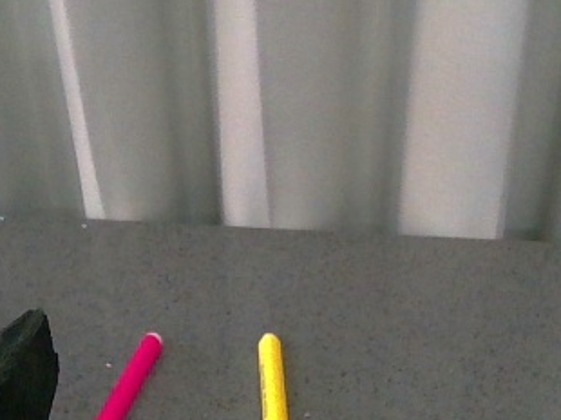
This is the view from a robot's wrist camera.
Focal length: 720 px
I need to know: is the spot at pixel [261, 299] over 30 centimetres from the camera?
yes

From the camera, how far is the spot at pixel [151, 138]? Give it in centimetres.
~64.5 centimetres

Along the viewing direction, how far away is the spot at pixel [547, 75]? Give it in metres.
~0.585 metres

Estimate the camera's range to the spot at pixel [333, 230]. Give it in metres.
~0.645 metres

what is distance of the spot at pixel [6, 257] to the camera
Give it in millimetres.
~617 millimetres

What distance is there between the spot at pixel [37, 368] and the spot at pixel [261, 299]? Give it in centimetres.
~47.2 centimetres

